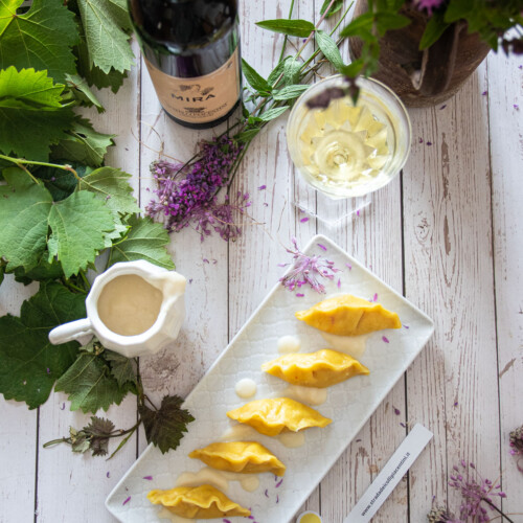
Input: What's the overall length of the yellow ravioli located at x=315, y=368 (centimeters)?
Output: 9.2
